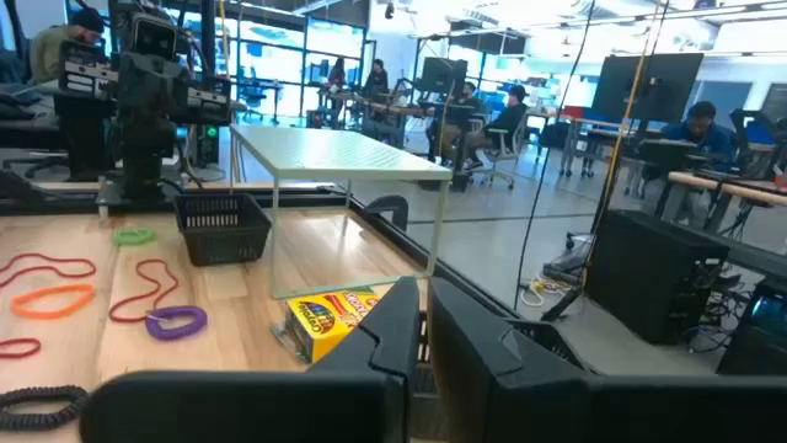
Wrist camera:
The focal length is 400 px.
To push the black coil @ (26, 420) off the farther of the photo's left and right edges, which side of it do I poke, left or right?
Left.

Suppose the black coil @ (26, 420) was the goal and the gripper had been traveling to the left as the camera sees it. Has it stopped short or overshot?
Stopped short.

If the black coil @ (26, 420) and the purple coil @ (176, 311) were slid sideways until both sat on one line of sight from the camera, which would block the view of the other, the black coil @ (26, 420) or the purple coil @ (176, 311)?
The black coil.

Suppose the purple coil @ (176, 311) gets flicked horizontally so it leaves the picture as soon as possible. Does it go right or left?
Left.

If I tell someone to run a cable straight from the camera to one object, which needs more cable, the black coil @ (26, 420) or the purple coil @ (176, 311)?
The purple coil.

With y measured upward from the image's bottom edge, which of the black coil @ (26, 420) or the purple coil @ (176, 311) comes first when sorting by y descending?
The purple coil.

